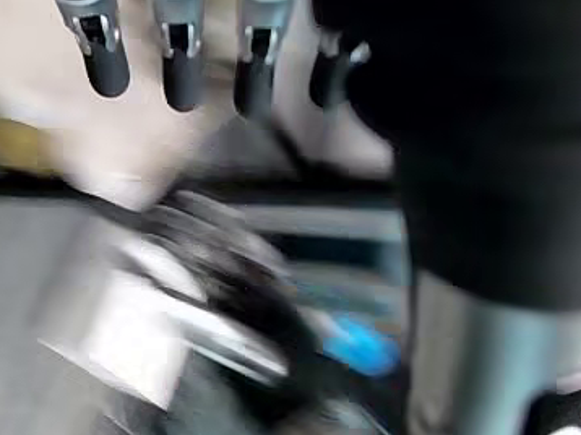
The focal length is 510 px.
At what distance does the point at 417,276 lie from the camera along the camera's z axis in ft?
0.497

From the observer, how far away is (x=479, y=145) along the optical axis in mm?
94

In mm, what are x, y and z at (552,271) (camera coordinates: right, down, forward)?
(58, 12, 118)

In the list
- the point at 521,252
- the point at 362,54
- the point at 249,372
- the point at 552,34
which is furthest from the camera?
the point at 249,372

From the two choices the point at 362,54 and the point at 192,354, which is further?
the point at 192,354

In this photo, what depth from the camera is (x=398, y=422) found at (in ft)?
0.785

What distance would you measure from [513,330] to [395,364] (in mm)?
108

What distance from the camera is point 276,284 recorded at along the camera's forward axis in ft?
0.927

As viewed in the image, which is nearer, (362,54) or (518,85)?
(518,85)

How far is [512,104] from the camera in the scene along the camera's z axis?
75 millimetres

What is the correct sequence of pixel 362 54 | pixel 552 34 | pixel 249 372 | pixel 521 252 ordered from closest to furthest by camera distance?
pixel 552 34, pixel 362 54, pixel 521 252, pixel 249 372

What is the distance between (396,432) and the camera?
9.44 inches

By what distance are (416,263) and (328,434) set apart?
135 mm

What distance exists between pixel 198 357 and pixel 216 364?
0.010 metres

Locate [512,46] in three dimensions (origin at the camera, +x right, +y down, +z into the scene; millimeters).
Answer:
(26, -20, 61)

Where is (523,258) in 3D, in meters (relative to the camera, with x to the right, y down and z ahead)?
(0.052, 0.009, 0.118)

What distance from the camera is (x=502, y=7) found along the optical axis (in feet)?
0.183

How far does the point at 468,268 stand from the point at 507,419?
2.61 inches

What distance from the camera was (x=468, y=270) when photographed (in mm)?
130

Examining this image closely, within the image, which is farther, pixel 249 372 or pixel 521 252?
pixel 249 372

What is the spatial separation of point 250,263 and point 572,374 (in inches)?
6.84

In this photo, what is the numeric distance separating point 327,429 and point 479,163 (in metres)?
0.186

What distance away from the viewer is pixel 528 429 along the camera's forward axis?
0.555ft
